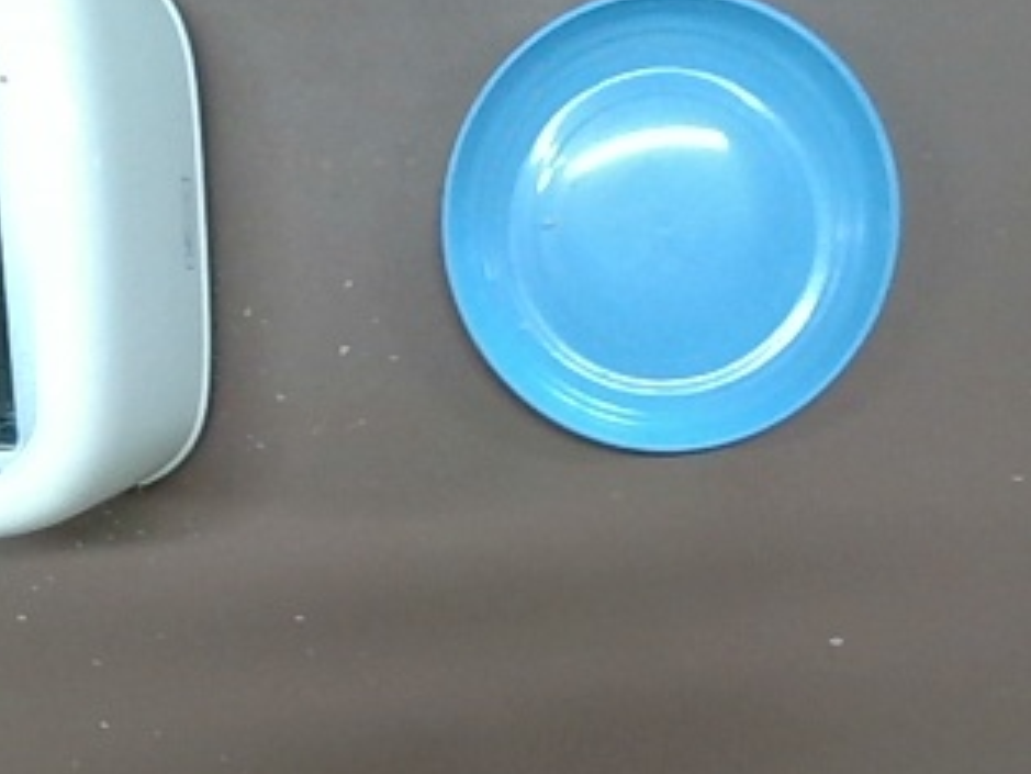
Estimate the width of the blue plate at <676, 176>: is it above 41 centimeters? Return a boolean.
False

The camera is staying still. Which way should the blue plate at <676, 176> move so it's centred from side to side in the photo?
Left

